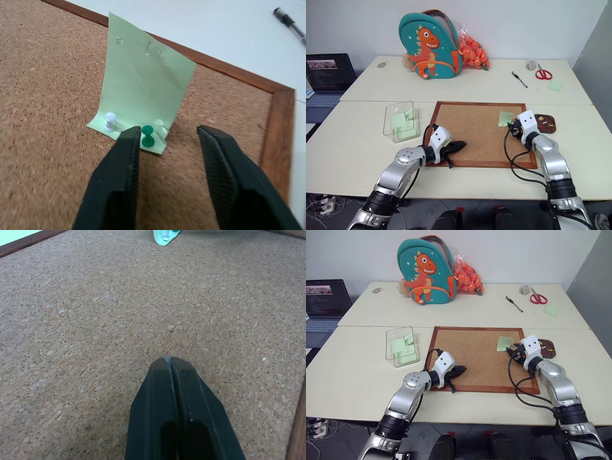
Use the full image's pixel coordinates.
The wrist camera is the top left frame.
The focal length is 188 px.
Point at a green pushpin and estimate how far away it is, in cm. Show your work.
Location: (147, 135)
Edge pixels: (148, 125), (148, 147)
Apparent size = 147 - 125 = 22 px
Physical size ~ 1.4 cm
Depth = focal length * physical size / apparent size = 188 * 1.4 / 22 = 12.0 cm
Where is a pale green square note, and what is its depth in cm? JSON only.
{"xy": [143, 86], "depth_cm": 11.0}
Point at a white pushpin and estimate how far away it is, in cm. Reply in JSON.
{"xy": [110, 121], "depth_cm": 11.3}
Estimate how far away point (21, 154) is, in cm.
10.2
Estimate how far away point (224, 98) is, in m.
0.153
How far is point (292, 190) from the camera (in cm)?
11.4
